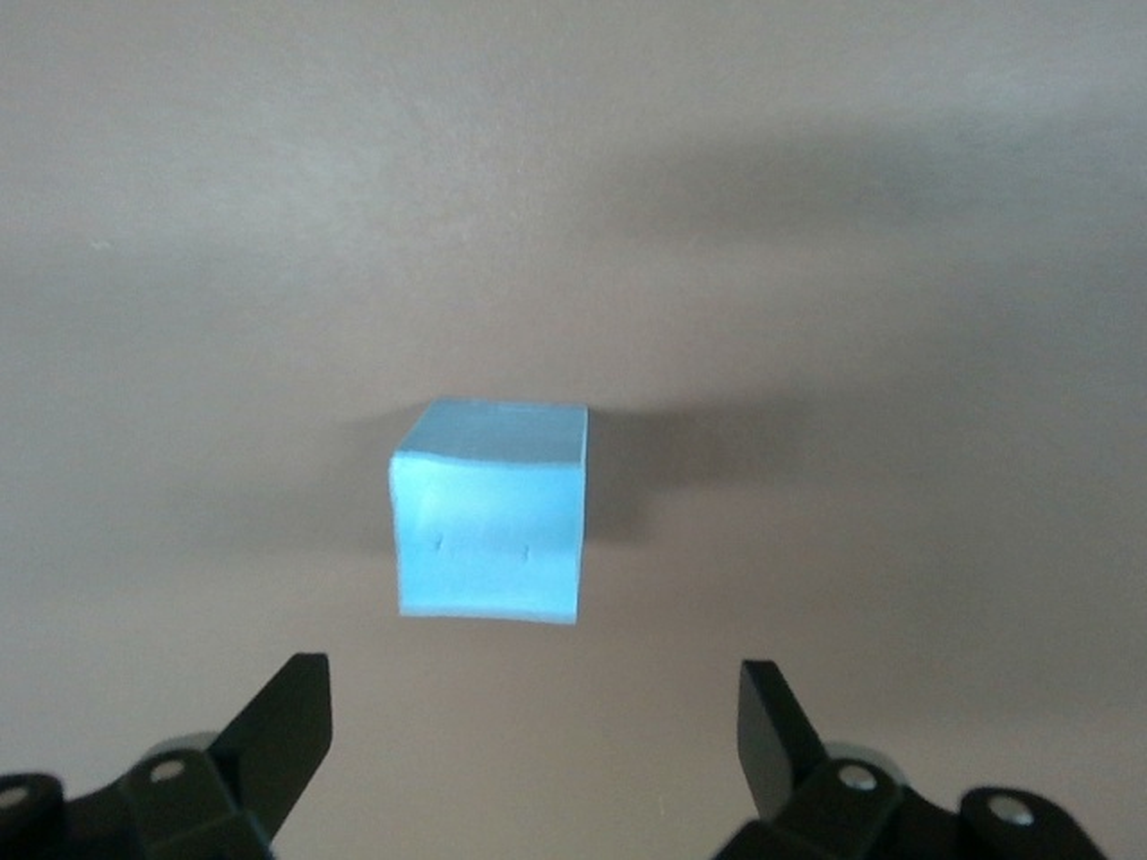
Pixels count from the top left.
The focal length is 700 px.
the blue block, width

60 millimeters

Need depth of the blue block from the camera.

219 millimeters

